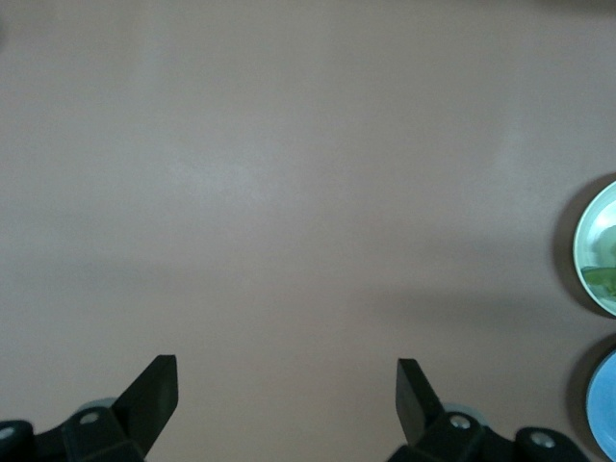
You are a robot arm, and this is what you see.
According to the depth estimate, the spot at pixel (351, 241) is fifty-two centimetres from the camera.
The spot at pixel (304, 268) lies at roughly fifty-three centimetres from the camera.
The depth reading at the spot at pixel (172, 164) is fifty-four centimetres.
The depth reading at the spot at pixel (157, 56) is fifty-three centimetres.
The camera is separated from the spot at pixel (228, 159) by fifty-three centimetres.
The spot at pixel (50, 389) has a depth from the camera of fifty-eight centimetres.
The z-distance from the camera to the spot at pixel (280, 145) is fifty-two centimetres.
